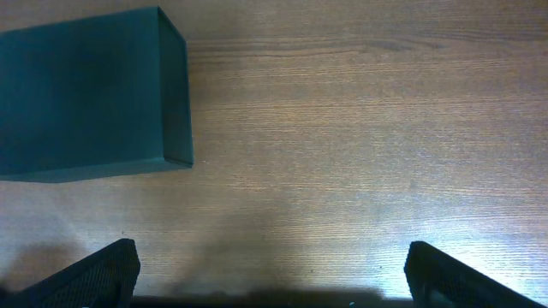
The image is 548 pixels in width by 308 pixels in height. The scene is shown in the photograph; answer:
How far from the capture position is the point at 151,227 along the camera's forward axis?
372 millimetres

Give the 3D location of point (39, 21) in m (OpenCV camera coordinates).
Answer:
(-0.366, -0.208, 0.435)

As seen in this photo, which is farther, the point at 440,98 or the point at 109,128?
the point at 440,98

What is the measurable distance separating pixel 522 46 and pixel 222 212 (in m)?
0.439

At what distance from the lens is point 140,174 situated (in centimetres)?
38.4

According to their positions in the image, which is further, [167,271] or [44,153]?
[167,271]

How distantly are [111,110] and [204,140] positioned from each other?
0.381 ft

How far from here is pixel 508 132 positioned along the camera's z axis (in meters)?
0.338

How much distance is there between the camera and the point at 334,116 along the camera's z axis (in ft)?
1.195

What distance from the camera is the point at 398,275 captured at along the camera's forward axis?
33.2 cm

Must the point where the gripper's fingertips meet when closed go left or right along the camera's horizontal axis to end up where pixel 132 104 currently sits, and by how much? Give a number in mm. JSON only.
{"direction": "left", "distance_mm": 154}

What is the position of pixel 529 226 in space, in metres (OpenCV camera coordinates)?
(0.302, 0.086, 0.323)

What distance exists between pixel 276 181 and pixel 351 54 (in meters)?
0.198

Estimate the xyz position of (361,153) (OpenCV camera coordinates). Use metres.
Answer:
(0.115, 0.001, 0.355)

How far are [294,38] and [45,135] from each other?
0.328 meters

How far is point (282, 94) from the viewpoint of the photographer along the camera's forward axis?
37.6cm

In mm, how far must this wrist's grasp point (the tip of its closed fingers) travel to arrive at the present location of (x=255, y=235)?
271

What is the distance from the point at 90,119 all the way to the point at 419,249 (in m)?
0.341

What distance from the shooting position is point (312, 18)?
38.6cm

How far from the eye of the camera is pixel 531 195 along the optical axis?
0.327 meters

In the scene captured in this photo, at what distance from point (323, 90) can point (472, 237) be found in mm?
255

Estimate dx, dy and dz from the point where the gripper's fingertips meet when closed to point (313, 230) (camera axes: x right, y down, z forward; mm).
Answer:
(53, 63, 254)

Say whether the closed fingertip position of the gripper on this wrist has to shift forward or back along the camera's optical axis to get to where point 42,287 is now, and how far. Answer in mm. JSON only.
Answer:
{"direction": "back", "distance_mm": 33}

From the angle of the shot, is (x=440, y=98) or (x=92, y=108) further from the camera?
(x=440, y=98)

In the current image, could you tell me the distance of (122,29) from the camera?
321 mm
